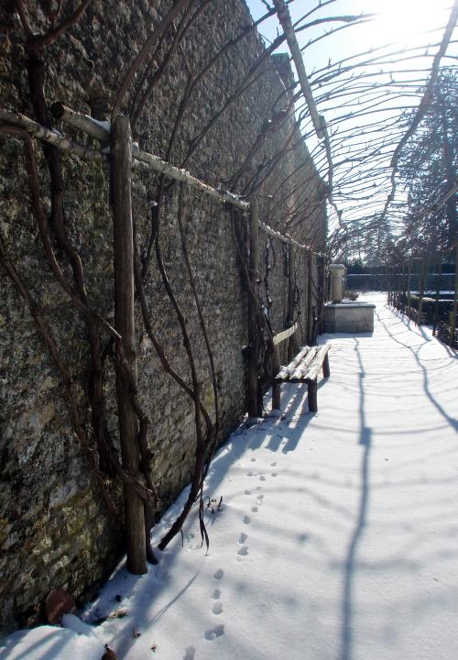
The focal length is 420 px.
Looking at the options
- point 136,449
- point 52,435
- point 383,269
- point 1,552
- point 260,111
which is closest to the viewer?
point 1,552

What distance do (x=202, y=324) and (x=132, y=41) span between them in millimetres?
1560

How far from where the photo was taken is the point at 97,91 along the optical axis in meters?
1.89

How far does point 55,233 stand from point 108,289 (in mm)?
425

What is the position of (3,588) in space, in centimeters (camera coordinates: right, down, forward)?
(-76, 86, 141)

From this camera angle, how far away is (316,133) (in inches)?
180

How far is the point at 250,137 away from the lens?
443cm

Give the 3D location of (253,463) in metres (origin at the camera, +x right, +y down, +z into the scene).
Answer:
(0.19, 1.05, 3.33)

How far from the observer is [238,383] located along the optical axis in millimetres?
4195

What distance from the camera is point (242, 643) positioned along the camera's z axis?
1.68 m

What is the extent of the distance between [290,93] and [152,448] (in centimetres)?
638

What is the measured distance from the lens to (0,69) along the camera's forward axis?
139 cm

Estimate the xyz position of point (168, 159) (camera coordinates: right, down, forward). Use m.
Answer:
(-0.34, -0.96, 2.38)

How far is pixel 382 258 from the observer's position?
66.9 feet

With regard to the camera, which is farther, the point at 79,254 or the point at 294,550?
the point at 294,550

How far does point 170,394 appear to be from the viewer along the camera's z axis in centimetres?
267

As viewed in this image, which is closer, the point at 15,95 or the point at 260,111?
the point at 15,95

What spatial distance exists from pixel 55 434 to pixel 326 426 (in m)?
3.01

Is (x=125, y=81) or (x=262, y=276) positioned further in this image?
(x=262, y=276)

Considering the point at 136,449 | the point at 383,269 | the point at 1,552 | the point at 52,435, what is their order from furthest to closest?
the point at 383,269, the point at 136,449, the point at 52,435, the point at 1,552

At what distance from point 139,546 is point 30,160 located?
173 cm

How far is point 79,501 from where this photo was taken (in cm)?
182

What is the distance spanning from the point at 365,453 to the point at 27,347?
288cm
